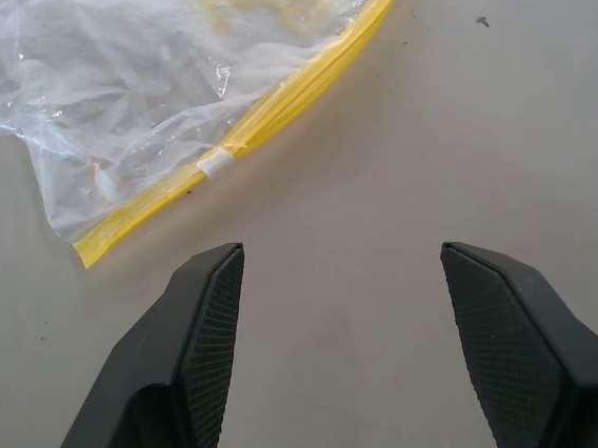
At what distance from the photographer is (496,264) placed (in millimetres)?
81

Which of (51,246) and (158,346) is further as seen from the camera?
(51,246)

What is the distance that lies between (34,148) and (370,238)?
130 millimetres

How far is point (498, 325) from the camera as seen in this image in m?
0.074

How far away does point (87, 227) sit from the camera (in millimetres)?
144

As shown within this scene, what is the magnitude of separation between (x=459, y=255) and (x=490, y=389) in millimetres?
30

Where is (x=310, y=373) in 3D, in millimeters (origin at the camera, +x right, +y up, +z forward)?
(3, -43, 118)

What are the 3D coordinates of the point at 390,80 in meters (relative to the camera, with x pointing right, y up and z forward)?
(0.042, 0.067, 0.194)

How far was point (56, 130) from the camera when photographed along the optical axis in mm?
161

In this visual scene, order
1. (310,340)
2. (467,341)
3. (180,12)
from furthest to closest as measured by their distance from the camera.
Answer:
1. (180,12)
2. (310,340)
3. (467,341)

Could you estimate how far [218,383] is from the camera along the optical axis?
0.075 metres

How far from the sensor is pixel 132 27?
0.193 meters

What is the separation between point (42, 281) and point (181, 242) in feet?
0.148

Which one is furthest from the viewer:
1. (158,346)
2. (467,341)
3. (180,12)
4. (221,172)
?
(180,12)

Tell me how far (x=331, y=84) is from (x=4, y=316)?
152mm

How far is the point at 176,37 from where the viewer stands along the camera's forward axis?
193 mm

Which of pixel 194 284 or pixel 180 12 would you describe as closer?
pixel 194 284

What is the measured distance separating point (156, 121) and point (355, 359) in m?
0.120

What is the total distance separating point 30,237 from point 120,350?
0.101m

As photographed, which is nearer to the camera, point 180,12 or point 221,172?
point 221,172

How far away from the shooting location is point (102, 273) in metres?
0.139

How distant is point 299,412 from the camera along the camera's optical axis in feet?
0.362

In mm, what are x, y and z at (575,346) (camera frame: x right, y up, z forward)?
(41, -18, 61)
